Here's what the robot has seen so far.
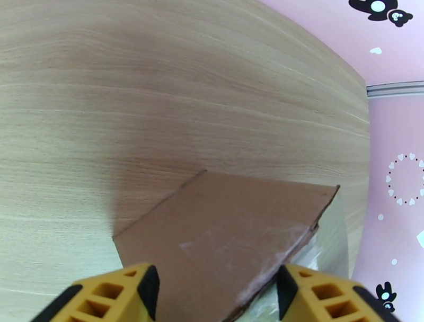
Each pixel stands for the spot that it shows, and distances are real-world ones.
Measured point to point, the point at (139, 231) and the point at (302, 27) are 45.4 cm apart.
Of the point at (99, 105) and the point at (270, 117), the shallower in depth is the point at (99, 105).
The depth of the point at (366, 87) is 59.6 cm.
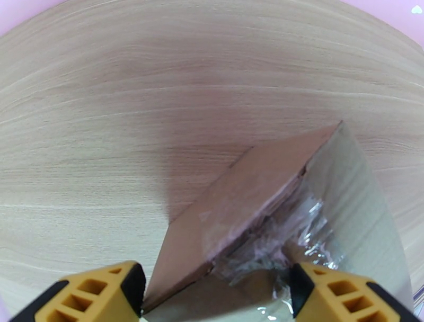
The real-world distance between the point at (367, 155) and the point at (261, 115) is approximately 18.3 cm.
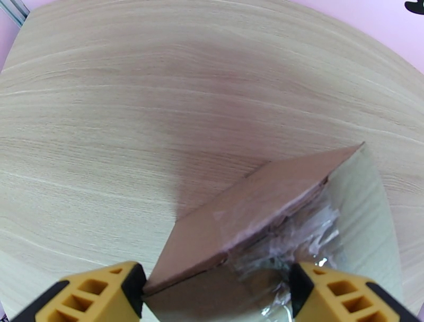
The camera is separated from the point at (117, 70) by 24.5 cm.
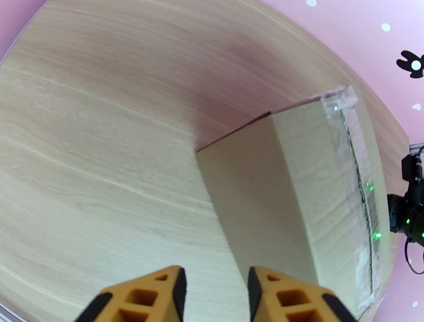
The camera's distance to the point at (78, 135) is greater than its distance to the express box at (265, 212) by 5.9 cm.
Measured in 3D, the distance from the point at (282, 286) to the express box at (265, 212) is 10.6 cm.
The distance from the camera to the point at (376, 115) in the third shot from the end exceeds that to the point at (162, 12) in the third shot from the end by 4.2 cm.
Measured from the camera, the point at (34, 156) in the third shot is 22.6 cm away.
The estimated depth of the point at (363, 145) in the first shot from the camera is 52.5 cm.
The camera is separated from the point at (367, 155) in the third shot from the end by 27.7 cm.
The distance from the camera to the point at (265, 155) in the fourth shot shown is 14.8 cm.
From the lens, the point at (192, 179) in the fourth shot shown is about 27.9 cm away.
